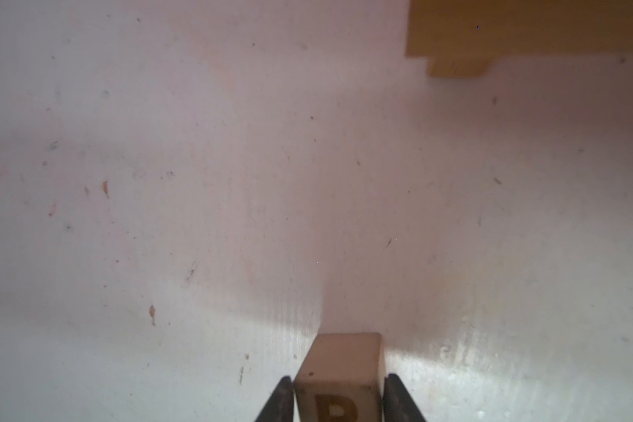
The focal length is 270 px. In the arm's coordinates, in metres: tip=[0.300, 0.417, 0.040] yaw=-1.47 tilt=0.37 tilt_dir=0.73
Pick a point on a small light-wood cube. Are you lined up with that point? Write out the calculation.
Small light-wood cube: at (339, 378)
Spot straight below the gripper: (344, 390)
Offset right in the image ≈ 0.001 m
Offset up in the image ≈ 0.012 m
Image right, in the arm's axes = (cos(yaw), sin(yaw)) = (cos(-1.47), sin(-1.47)) = (0.101, -0.995)
Image up, in the arm's axes = (-sin(yaw), cos(yaw)) = (0.995, 0.101)
Move = offset right * image right + offset up * image up = 0.001 * (0.101, -0.995) + 0.012 * (0.995, 0.101) = (0.012, 0.000) m
Goal = tip + move = (0.300, 0.417) + (0.012, 0.000) = (0.312, 0.417) m
Length of the move = sqrt(0.012^2 + 0.000^2) = 0.012 m
Lined up (within 0.02 m)? 0.012 < 0.02, so yes
